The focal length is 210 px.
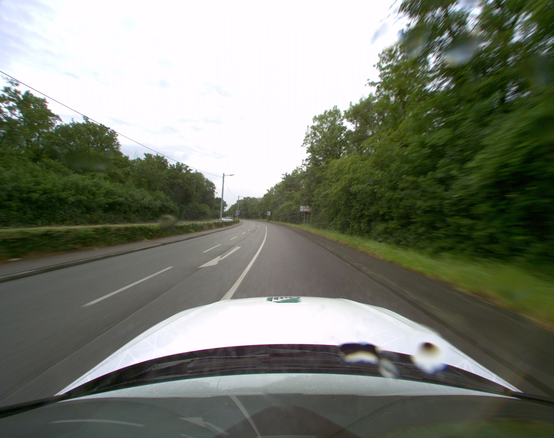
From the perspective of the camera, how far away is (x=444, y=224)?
7.71 m

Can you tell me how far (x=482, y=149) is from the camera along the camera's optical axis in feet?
18.0

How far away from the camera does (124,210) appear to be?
3367cm

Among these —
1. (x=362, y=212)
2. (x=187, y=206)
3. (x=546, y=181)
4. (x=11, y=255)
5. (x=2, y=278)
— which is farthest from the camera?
(x=187, y=206)

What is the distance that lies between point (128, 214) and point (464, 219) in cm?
4314

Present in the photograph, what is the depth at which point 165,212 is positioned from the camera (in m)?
50.9

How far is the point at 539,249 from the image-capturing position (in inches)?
192

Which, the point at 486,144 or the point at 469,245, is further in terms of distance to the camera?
the point at 469,245

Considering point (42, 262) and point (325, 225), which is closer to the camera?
point (42, 262)

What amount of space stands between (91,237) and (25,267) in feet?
11.5

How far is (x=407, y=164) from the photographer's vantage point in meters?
8.52

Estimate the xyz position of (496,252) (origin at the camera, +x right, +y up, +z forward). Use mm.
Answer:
(6273, -1005, 6023)

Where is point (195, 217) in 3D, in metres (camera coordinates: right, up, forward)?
(-30.38, 0.04, 73.89)

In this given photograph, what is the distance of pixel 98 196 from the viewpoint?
91.4ft

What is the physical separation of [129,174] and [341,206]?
43675 mm

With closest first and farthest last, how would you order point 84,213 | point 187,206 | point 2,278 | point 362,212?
1. point 2,278
2. point 362,212
3. point 84,213
4. point 187,206

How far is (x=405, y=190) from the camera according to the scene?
29.0 ft

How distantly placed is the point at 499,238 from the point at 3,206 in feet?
113

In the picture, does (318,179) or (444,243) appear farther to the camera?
(318,179)

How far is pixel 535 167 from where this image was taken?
4405mm

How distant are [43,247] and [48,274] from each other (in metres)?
2.64

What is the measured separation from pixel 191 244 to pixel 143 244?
93.9 inches

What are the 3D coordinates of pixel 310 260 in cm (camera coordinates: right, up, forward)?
(108, -155, 755)
